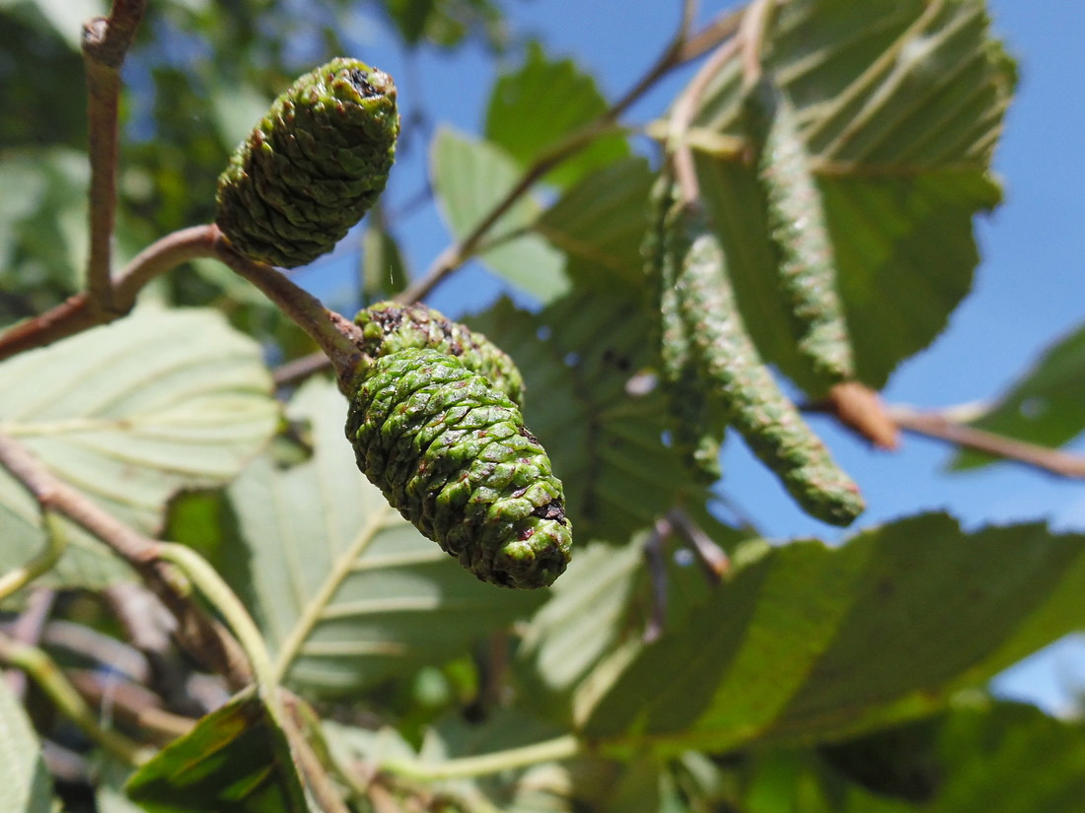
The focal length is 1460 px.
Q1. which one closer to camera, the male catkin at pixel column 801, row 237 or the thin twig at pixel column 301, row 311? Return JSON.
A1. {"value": "thin twig"}

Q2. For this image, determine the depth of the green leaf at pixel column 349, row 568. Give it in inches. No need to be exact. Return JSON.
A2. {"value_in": 5}

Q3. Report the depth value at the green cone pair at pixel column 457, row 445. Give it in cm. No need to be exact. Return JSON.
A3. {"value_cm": 8}

